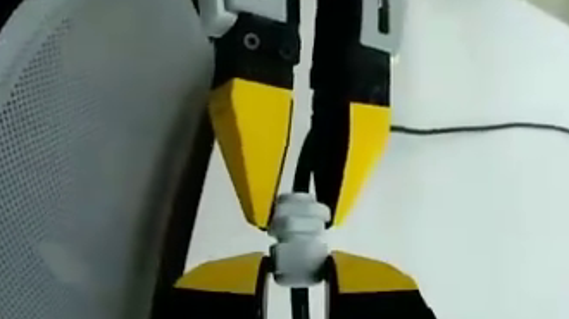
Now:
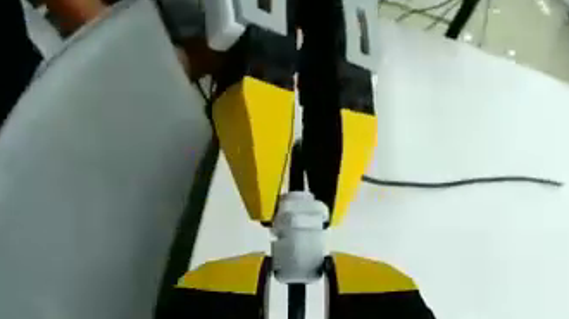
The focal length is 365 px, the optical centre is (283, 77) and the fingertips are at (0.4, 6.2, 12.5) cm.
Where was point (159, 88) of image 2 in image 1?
[160, 20]
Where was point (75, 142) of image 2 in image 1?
[62, 84]
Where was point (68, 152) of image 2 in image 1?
[56, 100]
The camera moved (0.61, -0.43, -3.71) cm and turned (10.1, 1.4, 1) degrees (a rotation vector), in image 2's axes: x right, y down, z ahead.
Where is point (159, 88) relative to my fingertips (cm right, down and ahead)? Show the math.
Match in image 1: (160, 20)
Lens distortion: small
With the camera's turn undone = (160, 20) rotated by (-10.1, -1.4, -1) degrees = (151, 87)
Disparity in x = 151 - 159 = -8 px, too small to triangulate
Estimated depth ~ 34.5 cm
Right of the camera ~ -12.2 cm
Down from the camera ~ 1.1 cm
Offset = (right, down, depth) - fingertips = (-12.2, 1.1, 34.5) - (0.4, 6.2, 12.5) = (-12.6, -5.1, 22.0) cm
Between the fingers? no
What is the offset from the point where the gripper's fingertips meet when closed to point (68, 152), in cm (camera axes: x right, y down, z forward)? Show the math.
Match in image 1: (56, 100)
Lens distortion: significant, but it mostly cancels in the depth
With the camera's turn undone = (56, 100) rotated by (-10.1, -1.4, -1) degrees = (38, 171)
Disparity in x = 38 - 68 = -30 px
Pixels from centre = 38 - 283 = -245 px
Depth = (focal length * move right - pixels from centre * move ahead) / disparity = (365 * 0.61 - (-245) * (-3.71)) / (-30) = (222.65 - 908.95) / (-30) = -686.3 / (-30) = 22.9 cm
Right of the camera ~ -15.7 cm
Down from the camera ~ 5.4 cm
Offset = (right, down, depth) - fingertips = (-15.7, 5.4, 22.9) - (0.4, 6.2, 12.5) = (-16.1, -0.8, 10.4) cm
Between the fingers? no
